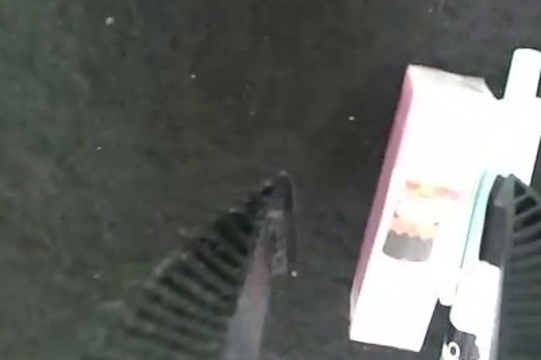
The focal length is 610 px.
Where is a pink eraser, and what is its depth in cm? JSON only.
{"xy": [443, 135], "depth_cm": 11.7}
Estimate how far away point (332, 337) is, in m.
0.148
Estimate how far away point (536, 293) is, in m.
0.096
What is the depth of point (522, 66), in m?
0.123
